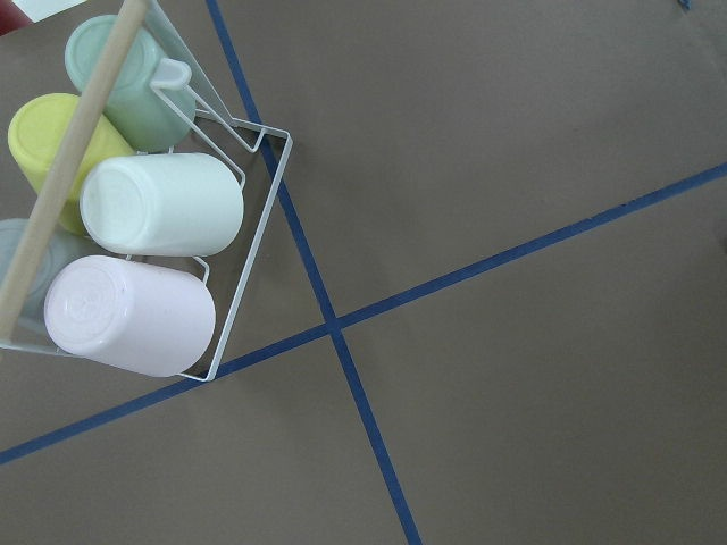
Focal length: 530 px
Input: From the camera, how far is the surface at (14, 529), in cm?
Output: 43.2 centimeters
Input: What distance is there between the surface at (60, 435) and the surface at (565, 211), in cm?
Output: 46.6 centimeters
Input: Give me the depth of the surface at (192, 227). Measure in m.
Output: 0.335 meters
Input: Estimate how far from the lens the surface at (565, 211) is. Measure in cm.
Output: 44.8 centimeters
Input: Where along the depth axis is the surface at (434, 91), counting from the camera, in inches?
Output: 18.9 inches
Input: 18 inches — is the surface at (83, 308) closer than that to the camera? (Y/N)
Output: Y
